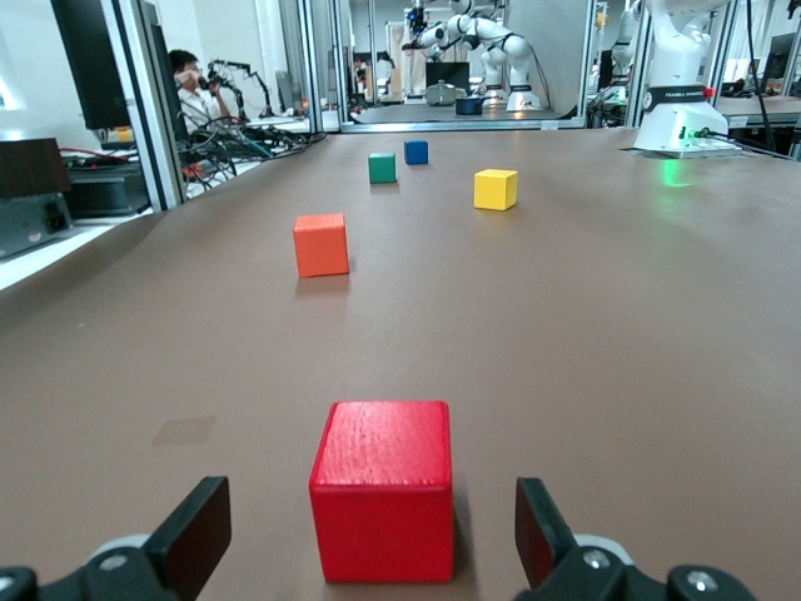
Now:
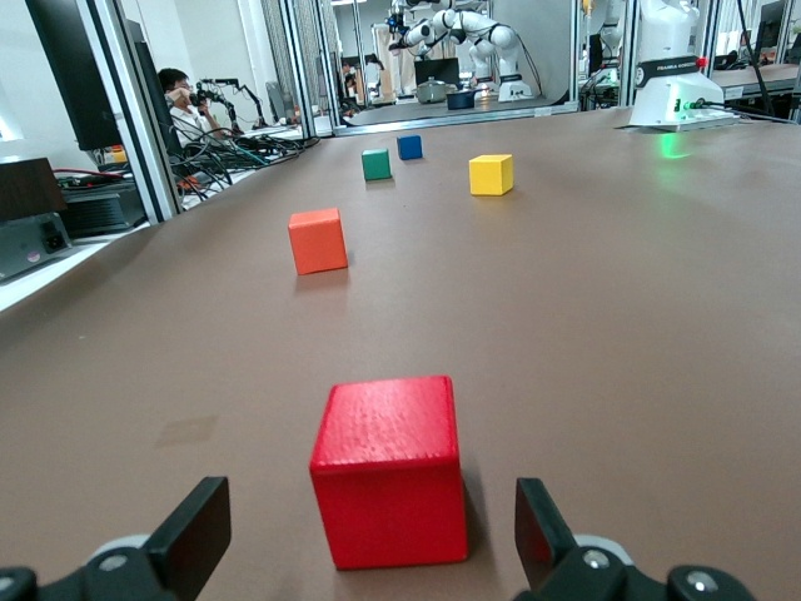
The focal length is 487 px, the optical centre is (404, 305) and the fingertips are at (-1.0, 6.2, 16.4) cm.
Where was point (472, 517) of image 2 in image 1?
[459, 541]
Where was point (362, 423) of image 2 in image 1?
[361, 444]
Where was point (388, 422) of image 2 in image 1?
[386, 445]
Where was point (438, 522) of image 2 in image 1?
[427, 545]
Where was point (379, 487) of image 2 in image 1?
[374, 508]
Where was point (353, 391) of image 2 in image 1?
[353, 410]
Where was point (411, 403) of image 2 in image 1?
[408, 427]
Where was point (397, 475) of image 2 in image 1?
[391, 498]
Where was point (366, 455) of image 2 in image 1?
[363, 476]
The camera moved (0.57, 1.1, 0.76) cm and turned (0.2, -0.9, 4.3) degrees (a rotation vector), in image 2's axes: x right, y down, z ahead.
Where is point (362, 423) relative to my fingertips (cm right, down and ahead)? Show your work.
Same point in image 1: (361, 444)
Lens distortion: small
Corrected for the turn = (361, 444) rotated by (-0.2, 0.9, -4.3) degrees = (379, 448)
Disparity in y = 448 - 423 = 25 px
Pixels from centre = 448 - 305 = 143 px
Depth = (focal length × move down - pixels from centre × move ahead) / disparity = (487 × 1.1 - 143 × 0.76) / 25 = (535.7 - 108.68) / 25 = 427.02 / 25 = 17.1 cm
Right of the camera = (x - centre x) × depth / focal length = (362 - 404) × 17.1 / 487 = -1.5 cm
Down from the camera = (y - centre y) × depth / focal length = (423 - 305) × 17.1 / 487 = 4.1 cm
Offset = (right, down, depth) - fingertips = (-1.5, 4.1, 17.1) - (-1.0, 6.2, 16.4) = (-0.5, -2.1, 0.7) cm
Would closing now pinch that exact spot? no
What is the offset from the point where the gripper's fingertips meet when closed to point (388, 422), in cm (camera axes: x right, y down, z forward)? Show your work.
Same point in image 1: (386, 445)
Lens distortion: small
Corrected for the turn = (386, 445) rotated by (-0.2, 0.9, -4.3) degrees = (404, 447)
Disparity in y = 447 - 422 = 25 px
Pixels from centre = 447 - 305 = 142 px
Depth = (focal length × move down - pixels from centre × move ahead) / disparity = (487 × 1.1 - 142 × 0.76) / 25 = (535.7 - 107.92) / 25 = 427.78 / 25 = 17.1 cm
Right of the camera = (x - centre x) × depth / focal length = (388 - 404) × 17.1 / 487 = -0.6 cm
Down from the camera = (y - centre y) × depth / focal length = (422 - 305) × 17.1 / 487 = 4.1 cm
Offset = (right, down, depth) - fingertips = (-0.6, 4.1, 17.1) - (-1.0, 6.2, 16.4) = (0.4, -2.1, 0.7) cm
Would closing now pinch that exact spot? no
